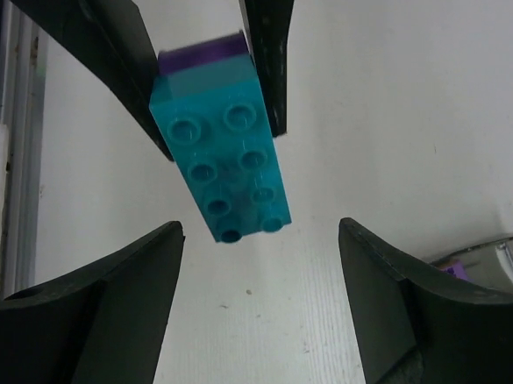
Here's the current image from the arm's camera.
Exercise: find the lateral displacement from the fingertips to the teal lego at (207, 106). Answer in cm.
1.4 cm left

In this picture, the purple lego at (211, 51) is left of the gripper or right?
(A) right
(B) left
(B)

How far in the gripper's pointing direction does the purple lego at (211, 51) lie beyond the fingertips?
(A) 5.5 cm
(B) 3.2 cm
(B)

